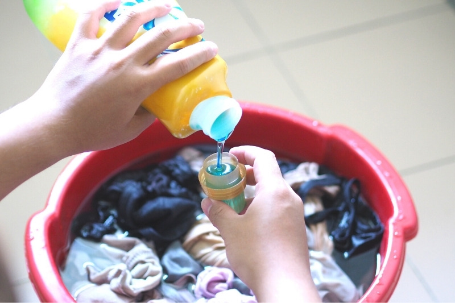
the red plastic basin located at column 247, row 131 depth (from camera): 100cm
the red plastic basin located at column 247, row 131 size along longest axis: 45cm
